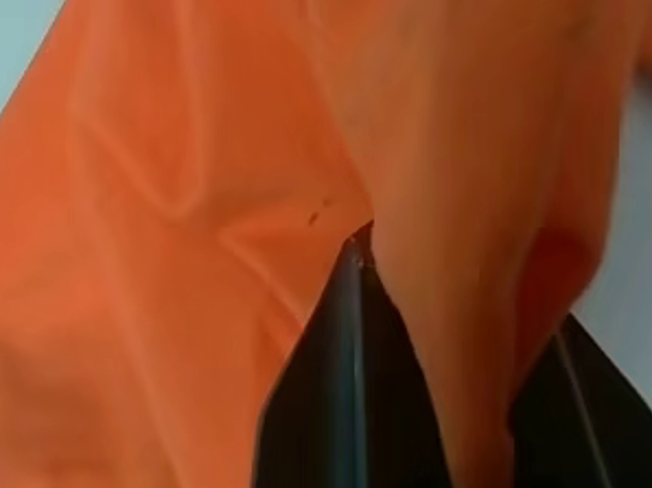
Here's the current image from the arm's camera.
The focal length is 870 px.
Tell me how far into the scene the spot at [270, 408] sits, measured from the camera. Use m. 0.069 meters.
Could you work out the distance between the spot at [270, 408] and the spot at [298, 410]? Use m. 0.003 meters.
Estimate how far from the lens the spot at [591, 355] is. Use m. 0.072 meters.
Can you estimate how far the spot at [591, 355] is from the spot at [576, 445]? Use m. 0.008 meters.
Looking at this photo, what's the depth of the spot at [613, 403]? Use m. 0.070 meters.
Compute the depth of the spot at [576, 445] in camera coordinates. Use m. 0.067 meters.
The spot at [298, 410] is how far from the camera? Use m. 0.067 meters.
